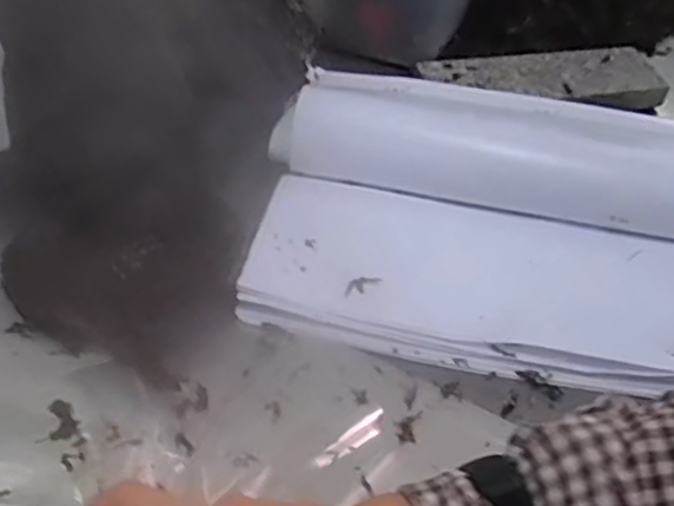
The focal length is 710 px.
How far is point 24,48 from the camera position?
630 millimetres

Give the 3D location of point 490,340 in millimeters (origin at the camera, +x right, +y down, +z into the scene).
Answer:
(136, 78, 610)

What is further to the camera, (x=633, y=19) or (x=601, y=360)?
(x=633, y=19)

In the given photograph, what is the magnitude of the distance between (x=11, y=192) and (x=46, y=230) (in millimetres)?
41

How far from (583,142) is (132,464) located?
21.15 inches

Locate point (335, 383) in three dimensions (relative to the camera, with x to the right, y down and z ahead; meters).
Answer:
(-0.001, 0.109, 0.575)

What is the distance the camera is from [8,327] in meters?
0.59

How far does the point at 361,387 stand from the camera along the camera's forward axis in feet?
1.88

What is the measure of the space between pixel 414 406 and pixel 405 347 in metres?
0.06

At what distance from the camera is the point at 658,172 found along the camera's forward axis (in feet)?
2.41

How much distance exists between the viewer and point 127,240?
2.132 ft

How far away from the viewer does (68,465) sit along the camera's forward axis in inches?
19.15

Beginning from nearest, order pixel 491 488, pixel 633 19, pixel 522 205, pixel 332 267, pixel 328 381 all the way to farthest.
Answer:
pixel 491 488 → pixel 328 381 → pixel 332 267 → pixel 522 205 → pixel 633 19

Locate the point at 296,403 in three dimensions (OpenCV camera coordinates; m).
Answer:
(-0.032, 0.124, 0.570)

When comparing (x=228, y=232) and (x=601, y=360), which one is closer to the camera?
(x=601, y=360)

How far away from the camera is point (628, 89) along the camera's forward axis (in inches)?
34.97

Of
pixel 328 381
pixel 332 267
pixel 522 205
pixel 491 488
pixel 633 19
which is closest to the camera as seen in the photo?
pixel 491 488

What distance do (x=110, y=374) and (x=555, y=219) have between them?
0.45 metres

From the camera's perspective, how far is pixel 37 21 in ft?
2.08

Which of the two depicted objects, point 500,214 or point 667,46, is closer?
point 500,214

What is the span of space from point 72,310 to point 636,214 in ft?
1.77

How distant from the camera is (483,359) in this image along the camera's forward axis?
0.60 metres

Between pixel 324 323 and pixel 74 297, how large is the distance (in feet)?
0.68
